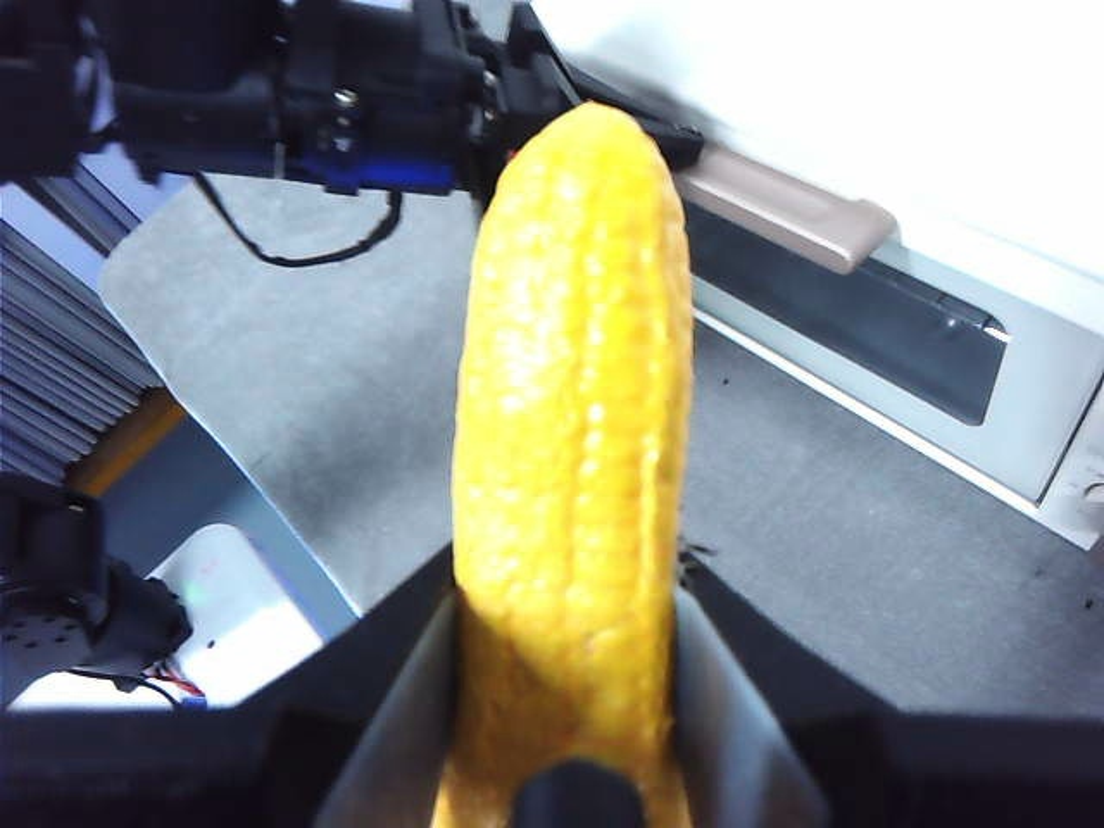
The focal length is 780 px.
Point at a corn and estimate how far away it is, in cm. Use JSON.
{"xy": [573, 468], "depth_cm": 10.0}
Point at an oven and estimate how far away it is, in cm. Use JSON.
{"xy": [932, 330], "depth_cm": 32.3}
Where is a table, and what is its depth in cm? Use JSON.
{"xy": [811, 552], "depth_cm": 41.5}
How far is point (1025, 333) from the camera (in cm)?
28.1
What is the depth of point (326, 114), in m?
0.288
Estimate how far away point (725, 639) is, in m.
0.096
